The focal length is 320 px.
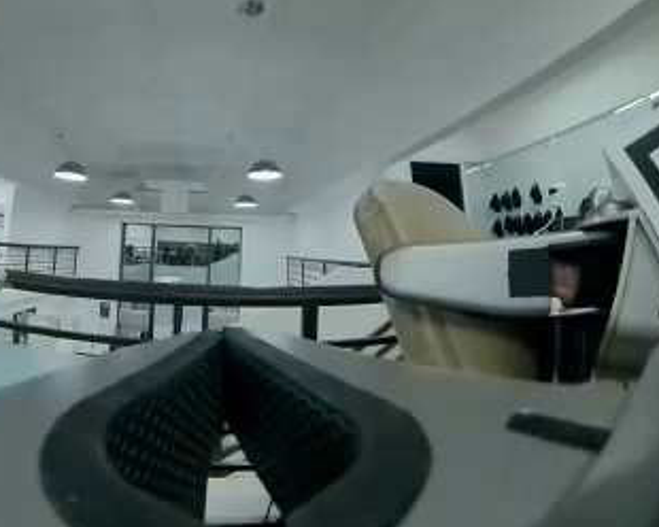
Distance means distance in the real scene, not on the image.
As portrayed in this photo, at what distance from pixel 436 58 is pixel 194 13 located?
2.352 metres

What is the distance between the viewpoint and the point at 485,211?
4558 millimetres

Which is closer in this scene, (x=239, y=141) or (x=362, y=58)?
(x=362, y=58)

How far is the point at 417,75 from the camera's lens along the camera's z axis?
2819 millimetres

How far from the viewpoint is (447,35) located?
2.398 metres

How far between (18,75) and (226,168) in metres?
4.325

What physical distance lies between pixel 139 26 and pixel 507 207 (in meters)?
5.003

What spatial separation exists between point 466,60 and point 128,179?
6.487 meters

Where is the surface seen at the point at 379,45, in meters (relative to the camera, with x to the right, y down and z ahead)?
(0.724, -2.376, 3.220)

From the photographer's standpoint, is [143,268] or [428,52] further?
[143,268]

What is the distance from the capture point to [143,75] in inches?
118.66

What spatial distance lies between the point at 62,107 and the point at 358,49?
168.99 inches

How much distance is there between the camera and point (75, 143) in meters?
4.197

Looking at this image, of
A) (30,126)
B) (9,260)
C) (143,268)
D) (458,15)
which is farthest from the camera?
(143,268)

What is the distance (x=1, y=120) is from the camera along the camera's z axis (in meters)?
2.521

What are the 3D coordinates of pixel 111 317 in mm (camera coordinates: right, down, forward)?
(-4939, 1589, 6623)

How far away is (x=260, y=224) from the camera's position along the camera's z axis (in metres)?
7.775

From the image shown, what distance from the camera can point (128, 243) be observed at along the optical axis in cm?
661.8

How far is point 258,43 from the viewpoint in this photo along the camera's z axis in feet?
9.529

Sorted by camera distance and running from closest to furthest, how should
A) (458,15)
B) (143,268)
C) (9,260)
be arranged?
(458,15) < (9,260) < (143,268)

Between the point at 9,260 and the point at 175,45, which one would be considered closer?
the point at 175,45

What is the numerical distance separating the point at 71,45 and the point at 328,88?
3364 millimetres

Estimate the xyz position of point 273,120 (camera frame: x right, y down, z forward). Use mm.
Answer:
(-787, -2200, 4618)
